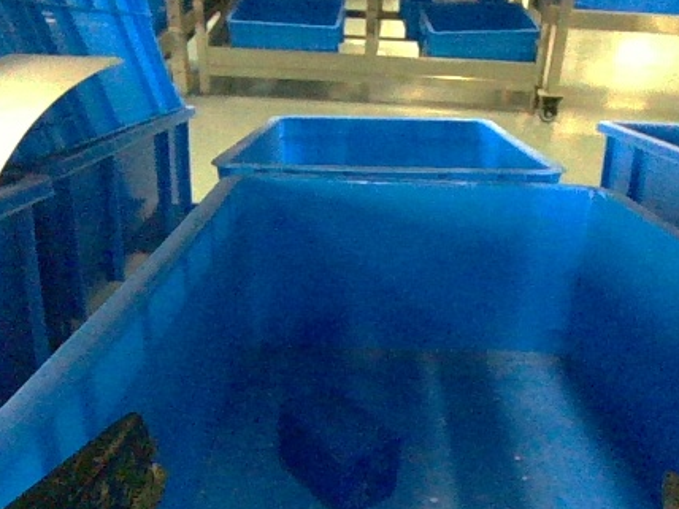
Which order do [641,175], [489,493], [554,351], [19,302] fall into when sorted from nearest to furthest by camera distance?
[489,493] → [19,302] → [554,351] → [641,175]

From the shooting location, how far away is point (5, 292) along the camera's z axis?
474 millimetres

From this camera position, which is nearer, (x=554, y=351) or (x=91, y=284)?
(x=554, y=351)

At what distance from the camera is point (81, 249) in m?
0.634

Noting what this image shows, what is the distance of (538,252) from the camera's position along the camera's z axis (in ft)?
1.784

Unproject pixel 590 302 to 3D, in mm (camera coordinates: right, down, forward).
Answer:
(208, 39, 514)

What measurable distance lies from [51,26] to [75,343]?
1.614ft

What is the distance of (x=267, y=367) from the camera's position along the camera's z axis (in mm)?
545

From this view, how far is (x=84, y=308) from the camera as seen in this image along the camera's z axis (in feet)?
1.978

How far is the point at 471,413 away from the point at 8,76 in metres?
0.445

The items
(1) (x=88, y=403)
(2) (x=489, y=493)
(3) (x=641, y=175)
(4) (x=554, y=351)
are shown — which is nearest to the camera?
(1) (x=88, y=403)

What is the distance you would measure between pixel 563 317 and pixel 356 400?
0.203m

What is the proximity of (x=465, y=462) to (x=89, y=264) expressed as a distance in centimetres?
42.6

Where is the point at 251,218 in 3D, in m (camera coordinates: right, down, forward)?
(-0.072, -0.030, 0.538)

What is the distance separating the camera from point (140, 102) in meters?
0.796

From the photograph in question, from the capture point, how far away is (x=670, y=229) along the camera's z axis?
1.349 ft

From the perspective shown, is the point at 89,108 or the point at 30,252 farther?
the point at 89,108

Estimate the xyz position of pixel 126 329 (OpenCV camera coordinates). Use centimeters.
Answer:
(-8.7, 3.1, 26.5)

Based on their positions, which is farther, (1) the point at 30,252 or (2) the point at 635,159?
(2) the point at 635,159

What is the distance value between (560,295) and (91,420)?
0.430 metres

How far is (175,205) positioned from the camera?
91.6cm

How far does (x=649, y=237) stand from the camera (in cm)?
42.6

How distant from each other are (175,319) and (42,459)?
14.5cm
